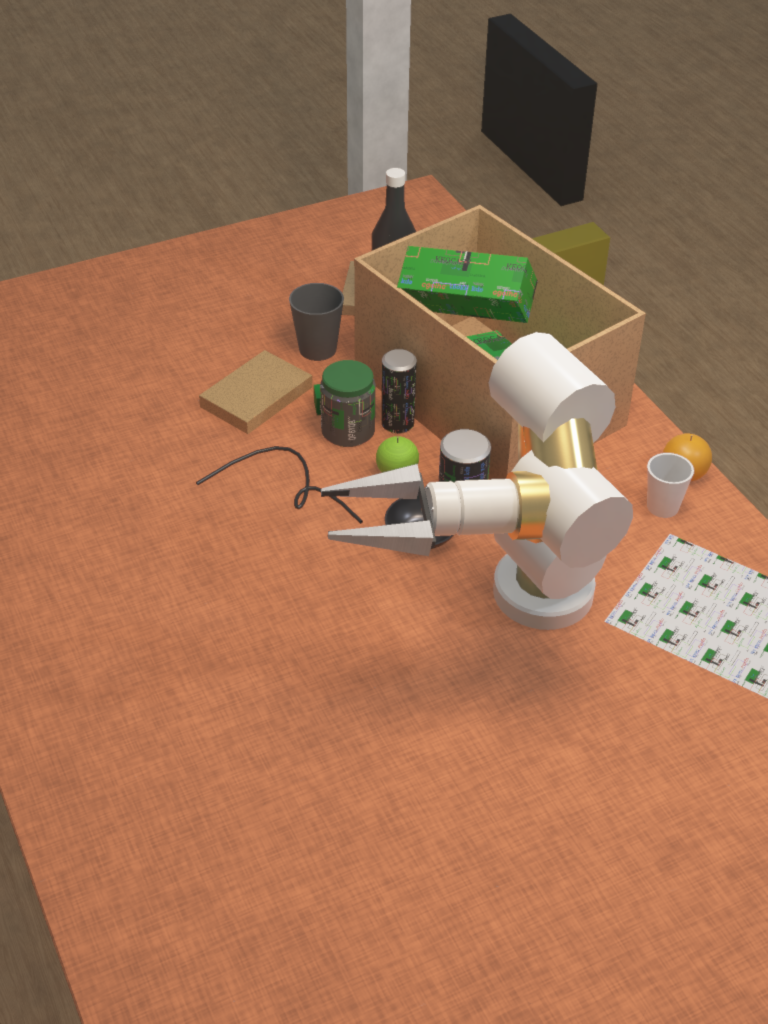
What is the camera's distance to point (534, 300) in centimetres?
232.7

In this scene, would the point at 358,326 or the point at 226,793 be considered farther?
the point at 358,326

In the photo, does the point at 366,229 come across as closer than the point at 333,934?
No

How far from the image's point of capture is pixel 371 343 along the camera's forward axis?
230.0 cm

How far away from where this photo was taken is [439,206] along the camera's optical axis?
275.3 cm

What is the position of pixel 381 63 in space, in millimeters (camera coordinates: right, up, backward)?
(-6, 1005, -3190)

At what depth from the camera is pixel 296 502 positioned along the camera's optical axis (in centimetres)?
213.8

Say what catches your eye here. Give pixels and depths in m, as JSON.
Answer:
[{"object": "cup", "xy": [317, 319], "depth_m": 2.324}, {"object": "jar", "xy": [347, 403], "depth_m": 2.171}]

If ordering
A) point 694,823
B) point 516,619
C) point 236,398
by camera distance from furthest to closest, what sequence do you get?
point 236,398
point 516,619
point 694,823

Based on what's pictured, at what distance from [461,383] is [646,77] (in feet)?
11.236

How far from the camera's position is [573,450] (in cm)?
169.3

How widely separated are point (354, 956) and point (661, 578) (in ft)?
2.405

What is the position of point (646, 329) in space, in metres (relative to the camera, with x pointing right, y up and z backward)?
(0.747, 0.520, -4.052)

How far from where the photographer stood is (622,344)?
84.27 inches

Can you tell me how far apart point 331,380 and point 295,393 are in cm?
15.2

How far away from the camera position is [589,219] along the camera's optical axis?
4.466 meters

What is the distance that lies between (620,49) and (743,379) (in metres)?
1.975

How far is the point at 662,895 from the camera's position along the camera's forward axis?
166.9 cm
